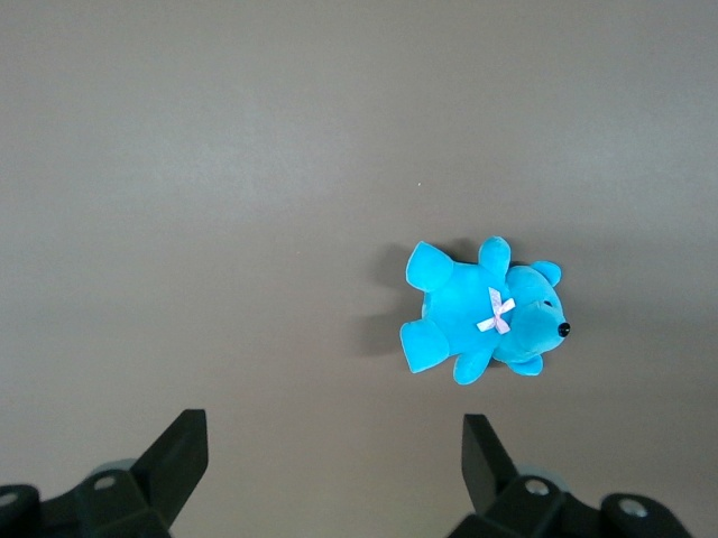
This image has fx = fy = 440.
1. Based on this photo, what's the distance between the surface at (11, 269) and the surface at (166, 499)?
60.9 centimetres
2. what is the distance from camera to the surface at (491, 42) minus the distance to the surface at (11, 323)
-8.7 centimetres
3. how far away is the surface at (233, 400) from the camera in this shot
58.6 centimetres
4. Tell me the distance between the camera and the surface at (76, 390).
59.3 centimetres
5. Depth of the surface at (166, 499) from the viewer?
11.6 centimetres
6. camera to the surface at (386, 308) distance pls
55.4 centimetres
